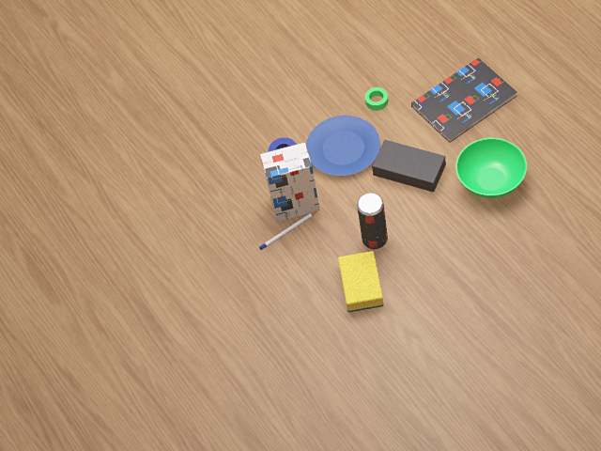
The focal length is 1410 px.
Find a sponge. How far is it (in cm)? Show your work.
Location: (361, 281)
Opposite edges: (342, 285), (378, 278)
Size in the image = √((378 − 342)² + (285 − 278)²) = 37 px
Actual size ≈ 7.3 cm
Distance from the camera = focal length × actual size / size in the image = 1410 × 7.3 / 37 = 278.2 cm
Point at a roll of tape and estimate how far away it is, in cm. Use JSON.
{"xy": [374, 93], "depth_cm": 307.9}
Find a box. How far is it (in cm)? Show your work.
Location: (408, 165)
Opposite edges: (376, 156), (441, 174)
Size in the image = √((441 − 376)² + (174 − 156)²) = 67 px
Actual size ≈ 14.2 cm
Distance from the camera = focal length × actual size / size in the image = 1410 × 14.2 / 67 = 298.8 cm
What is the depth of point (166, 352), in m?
2.798
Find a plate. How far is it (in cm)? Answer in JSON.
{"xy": [343, 145], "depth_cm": 302.0}
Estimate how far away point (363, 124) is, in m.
3.033
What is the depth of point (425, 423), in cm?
265.2
